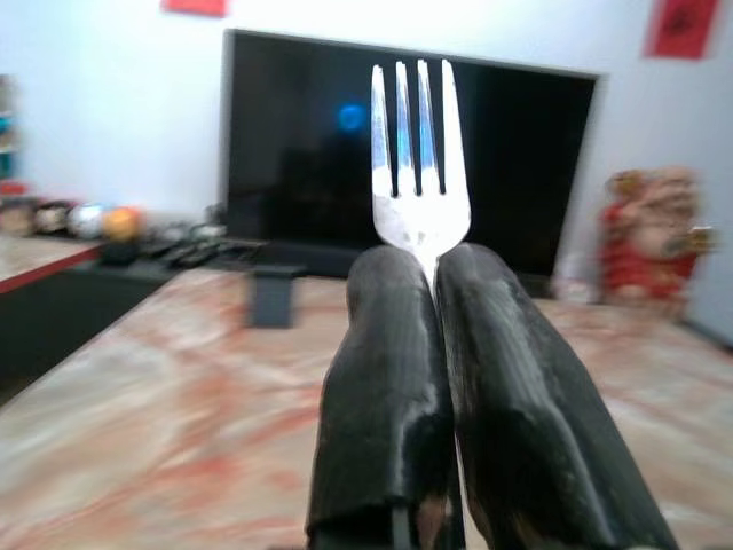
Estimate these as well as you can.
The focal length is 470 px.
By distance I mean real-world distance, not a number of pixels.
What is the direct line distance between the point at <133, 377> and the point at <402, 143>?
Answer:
17.4 inches
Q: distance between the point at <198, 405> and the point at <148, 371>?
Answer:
3.4 inches
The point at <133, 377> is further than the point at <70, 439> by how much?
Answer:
3.9 inches
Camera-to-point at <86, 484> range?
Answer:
12.6 inches
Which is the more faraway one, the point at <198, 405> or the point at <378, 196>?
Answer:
The point at <198, 405>
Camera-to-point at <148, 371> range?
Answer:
18.6 inches
